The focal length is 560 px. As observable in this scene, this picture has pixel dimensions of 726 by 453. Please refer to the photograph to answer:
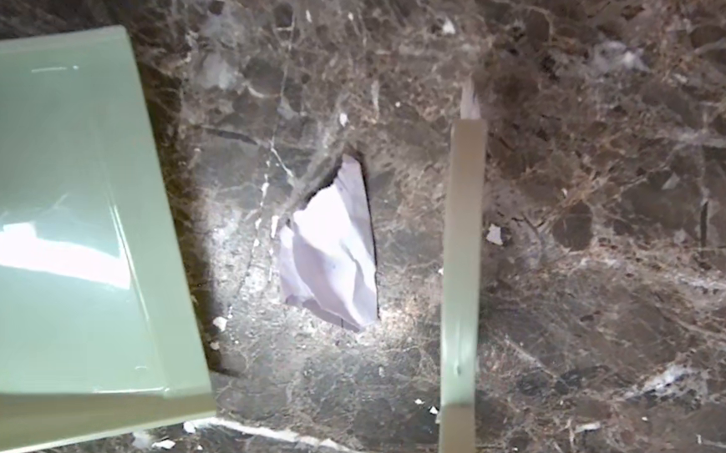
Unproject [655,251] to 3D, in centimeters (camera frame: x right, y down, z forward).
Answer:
(11.3, 0.9, 20.4)

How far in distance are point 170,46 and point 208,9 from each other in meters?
0.02

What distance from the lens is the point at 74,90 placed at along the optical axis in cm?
20.1

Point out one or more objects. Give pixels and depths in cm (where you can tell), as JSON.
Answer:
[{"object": "white paper scrap", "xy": [333, 254], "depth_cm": 22.2}, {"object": "thin pale brush", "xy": [459, 329]}]

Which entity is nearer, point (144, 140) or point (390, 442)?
point (144, 140)

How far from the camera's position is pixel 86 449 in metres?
0.26

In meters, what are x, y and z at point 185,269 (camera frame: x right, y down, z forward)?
(-0.066, 0.018, 0.232)

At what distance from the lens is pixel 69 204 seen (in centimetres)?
21.0

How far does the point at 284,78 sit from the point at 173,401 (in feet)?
0.42

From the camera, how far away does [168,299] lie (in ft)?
0.74

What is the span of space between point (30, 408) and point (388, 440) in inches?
5.48

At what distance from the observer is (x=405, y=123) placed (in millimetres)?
204

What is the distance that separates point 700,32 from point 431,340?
0.14 metres

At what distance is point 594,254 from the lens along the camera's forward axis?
20.8cm

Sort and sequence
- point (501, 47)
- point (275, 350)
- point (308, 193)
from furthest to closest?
1. point (275, 350)
2. point (308, 193)
3. point (501, 47)

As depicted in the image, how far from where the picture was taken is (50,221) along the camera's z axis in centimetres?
21.1

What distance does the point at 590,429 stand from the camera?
0.753ft

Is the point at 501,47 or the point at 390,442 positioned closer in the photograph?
the point at 501,47
